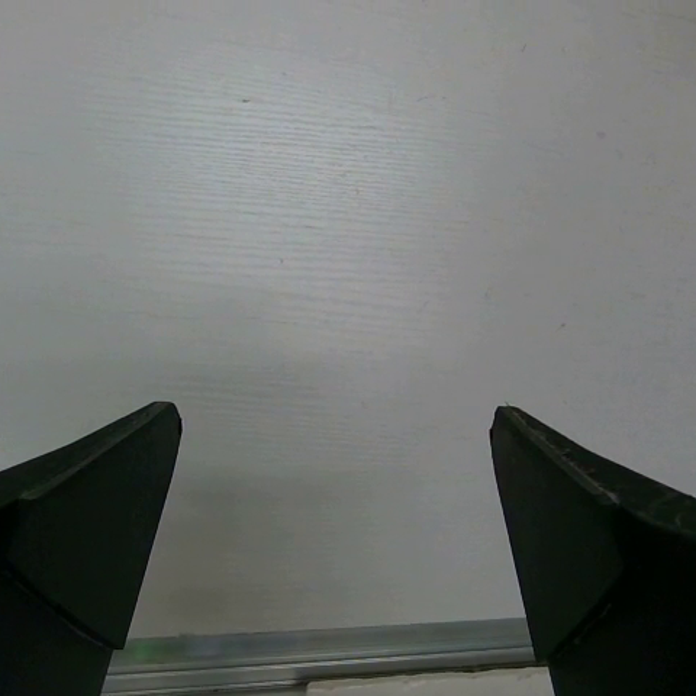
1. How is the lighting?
Dim, with a soft glare near the top
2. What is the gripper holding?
The gripper isn't holding anything; its fingers are open and apart.
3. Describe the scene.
A pale, slightly grained flat surface with small dark marks and scuffs fills most of the view. Two dark gripper fingers reach in from the lower left and right. A grey metallic strip runs along the bottom, with a bit of something whitish below it.
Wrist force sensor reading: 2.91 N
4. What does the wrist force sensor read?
The wrist force sensor reads 2.91 N.
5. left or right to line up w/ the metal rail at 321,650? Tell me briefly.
For the metal rail at 321,650, it's left.
